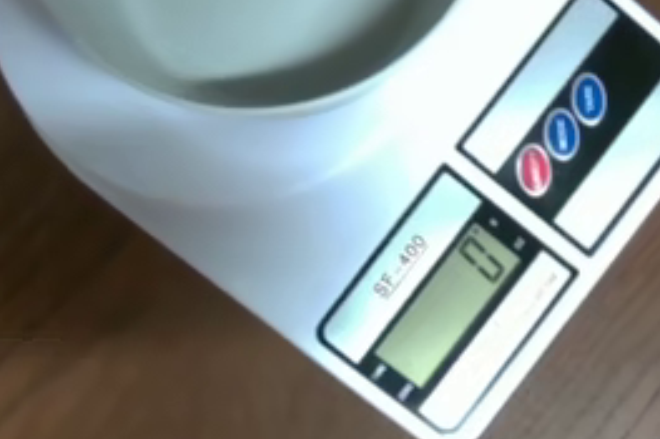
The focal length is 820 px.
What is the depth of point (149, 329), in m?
0.27
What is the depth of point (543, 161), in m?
0.26
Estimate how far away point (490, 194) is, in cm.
25.7
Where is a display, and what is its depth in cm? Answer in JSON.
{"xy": [465, 284], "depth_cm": 25.7}
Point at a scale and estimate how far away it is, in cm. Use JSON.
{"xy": [407, 219], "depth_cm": 25.5}
